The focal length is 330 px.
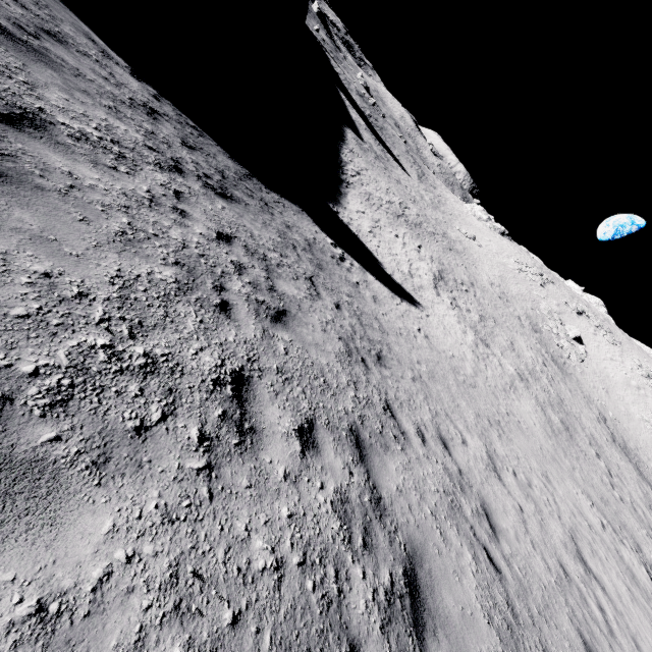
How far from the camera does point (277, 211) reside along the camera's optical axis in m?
12.2

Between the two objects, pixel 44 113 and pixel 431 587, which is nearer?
pixel 431 587

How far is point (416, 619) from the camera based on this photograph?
3168 mm

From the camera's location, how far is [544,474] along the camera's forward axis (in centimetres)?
1268

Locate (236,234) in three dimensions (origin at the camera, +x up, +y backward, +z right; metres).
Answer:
(1.94, -6.95, -1.90)

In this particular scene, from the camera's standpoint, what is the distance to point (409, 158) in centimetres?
6844

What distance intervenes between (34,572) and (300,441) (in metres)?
2.46

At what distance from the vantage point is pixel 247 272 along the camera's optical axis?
5977 mm

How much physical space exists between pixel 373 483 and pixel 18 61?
763 centimetres

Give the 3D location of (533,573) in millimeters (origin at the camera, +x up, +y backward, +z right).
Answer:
(-4730, -6242, 3970)

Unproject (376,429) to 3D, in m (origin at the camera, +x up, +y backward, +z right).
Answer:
(-1.78, -5.61, 0.87)

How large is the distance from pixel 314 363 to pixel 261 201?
777cm

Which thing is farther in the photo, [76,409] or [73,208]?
[73,208]

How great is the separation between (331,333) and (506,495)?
636 centimetres

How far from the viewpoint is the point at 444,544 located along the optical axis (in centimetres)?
459

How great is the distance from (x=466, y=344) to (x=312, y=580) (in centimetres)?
2023

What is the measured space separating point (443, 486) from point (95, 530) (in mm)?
5801

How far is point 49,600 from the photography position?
149cm

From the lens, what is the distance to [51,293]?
8.35 ft

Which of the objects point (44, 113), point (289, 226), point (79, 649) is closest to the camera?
point (79, 649)

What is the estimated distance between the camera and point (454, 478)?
681cm

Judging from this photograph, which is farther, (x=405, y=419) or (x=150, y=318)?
(x=405, y=419)

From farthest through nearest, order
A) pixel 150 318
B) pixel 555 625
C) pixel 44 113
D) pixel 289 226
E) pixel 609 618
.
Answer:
pixel 289 226 → pixel 609 618 → pixel 555 625 → pixel 44 113 → pixel 150 318
